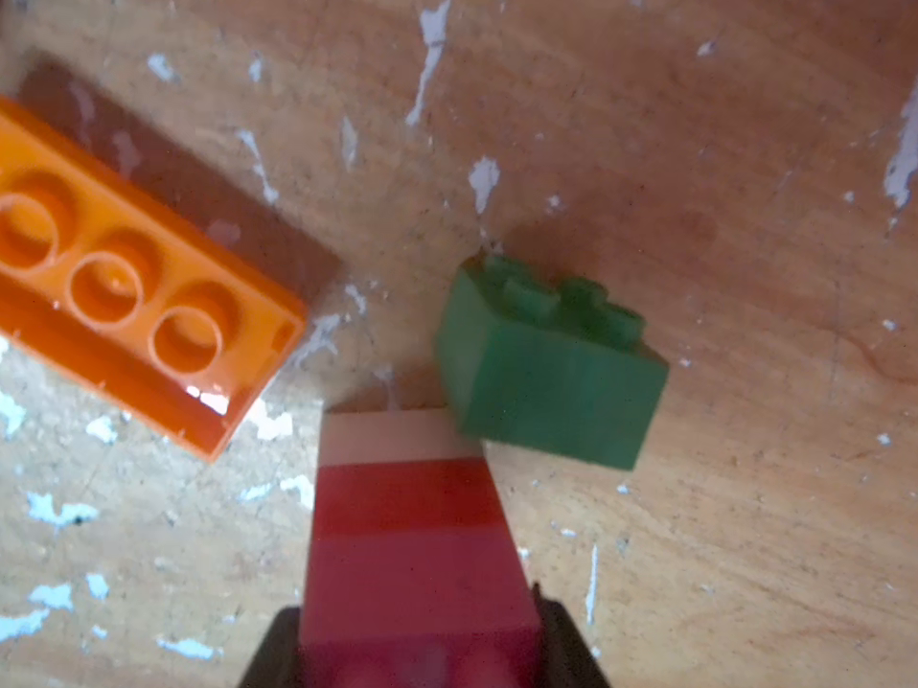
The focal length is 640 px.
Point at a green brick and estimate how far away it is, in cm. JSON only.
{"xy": [552, 373], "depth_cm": 10.4}
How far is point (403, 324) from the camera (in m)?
0.13
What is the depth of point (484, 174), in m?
0.13
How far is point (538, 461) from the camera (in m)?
0.14
